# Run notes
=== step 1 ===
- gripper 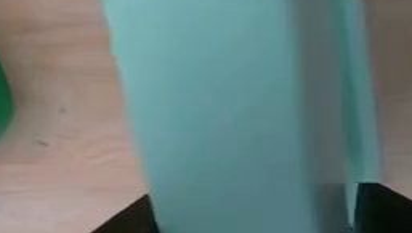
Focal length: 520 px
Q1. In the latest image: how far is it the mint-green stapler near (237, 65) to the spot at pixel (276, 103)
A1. 0.8 centimetres

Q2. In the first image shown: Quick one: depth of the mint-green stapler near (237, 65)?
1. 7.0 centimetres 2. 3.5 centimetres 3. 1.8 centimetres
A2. 1. 7.0 centimetres

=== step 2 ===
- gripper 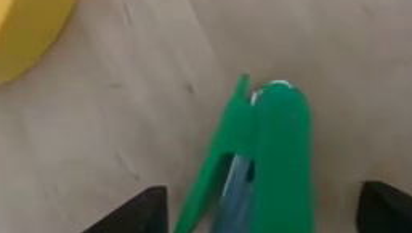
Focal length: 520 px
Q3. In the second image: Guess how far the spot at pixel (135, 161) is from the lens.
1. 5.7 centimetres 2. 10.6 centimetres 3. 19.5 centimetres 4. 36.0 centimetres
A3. 2. 10.6 centimetres

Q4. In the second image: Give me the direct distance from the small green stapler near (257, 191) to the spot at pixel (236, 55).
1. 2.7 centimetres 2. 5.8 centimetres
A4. 1. 2.7 centimetres

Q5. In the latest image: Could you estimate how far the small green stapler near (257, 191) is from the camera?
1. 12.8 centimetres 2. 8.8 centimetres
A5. 2. 8.8 centimetres

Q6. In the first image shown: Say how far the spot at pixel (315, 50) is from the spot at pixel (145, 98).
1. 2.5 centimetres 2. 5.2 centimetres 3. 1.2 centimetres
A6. 1. 2.5 centimetres

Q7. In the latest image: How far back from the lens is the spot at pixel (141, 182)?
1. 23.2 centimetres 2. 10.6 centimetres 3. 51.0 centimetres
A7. 2. 10.6 centimetres

